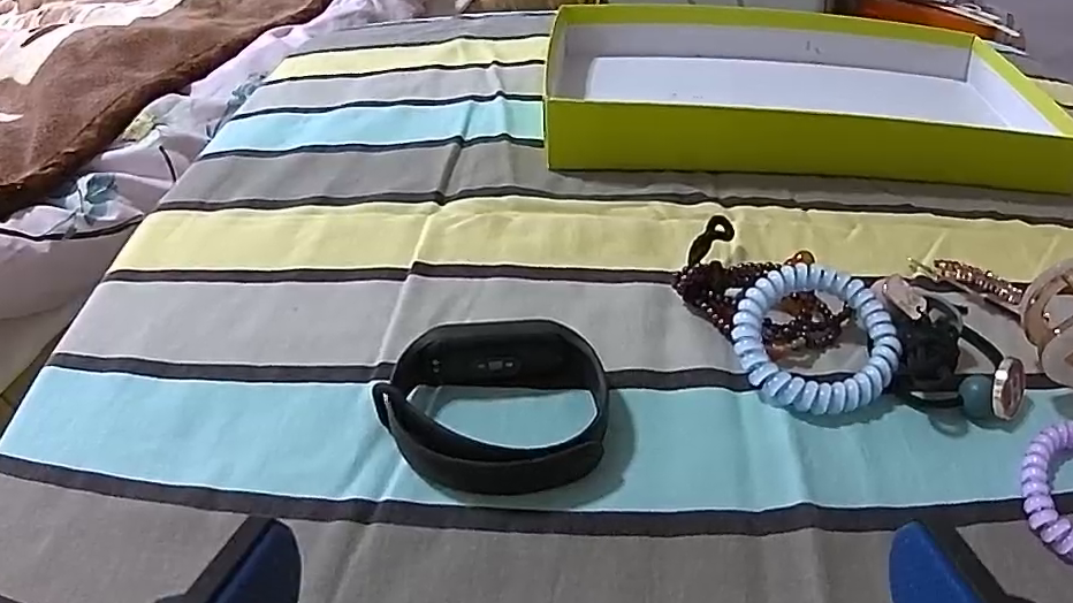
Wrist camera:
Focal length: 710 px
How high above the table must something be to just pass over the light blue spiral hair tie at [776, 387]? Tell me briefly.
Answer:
Its top is 19mm up.
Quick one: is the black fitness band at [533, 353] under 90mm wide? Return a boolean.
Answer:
true
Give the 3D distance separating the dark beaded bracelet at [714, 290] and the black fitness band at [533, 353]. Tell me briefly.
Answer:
I'd say 67mm.
